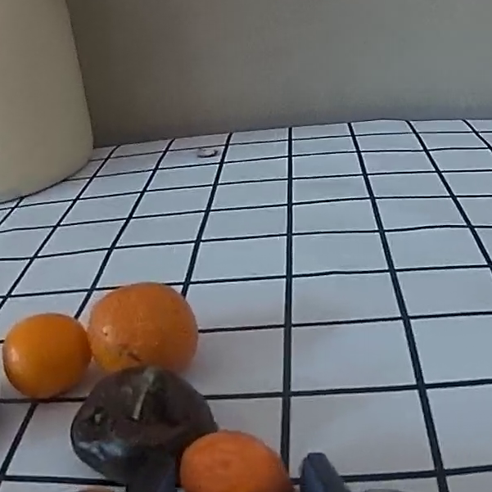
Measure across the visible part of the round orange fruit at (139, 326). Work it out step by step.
Physical span: about 3.9 cm
Opposite edges: (88, 326), (197, 328)
Apparent span = sqrt((197 - 88)^2 + (328 - 326)^2) = 109 px
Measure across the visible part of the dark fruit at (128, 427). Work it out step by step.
Physical span: about 4.0 cm
Opposite edges: (84, 462), (187, 382)
Apparent span = sqrt((187 - 84)^2 + (462 - 382)^2) = 130 px
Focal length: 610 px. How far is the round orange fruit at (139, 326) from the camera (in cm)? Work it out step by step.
Depth = focal length * physical span / apparent span = 610 * 3.9 / 109 = 21.8 cm
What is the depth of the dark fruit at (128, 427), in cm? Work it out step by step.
Depth = focal length * physical span / apparent span = 610 * 4.0 / 130 = 18.8 cm
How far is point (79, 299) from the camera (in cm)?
28.4
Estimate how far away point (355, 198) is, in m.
0.340
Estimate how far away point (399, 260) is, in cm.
27.8
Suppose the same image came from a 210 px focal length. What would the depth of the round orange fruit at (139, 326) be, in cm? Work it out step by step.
Depth = focal length * physical span / apparent span = 210 * 3.9 / 109 = 7.5 cm
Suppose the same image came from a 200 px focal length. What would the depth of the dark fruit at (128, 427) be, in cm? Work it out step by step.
Depth = focal length * physical span / apparent span = 200 * 4.0 / 130 = 6.2 cm
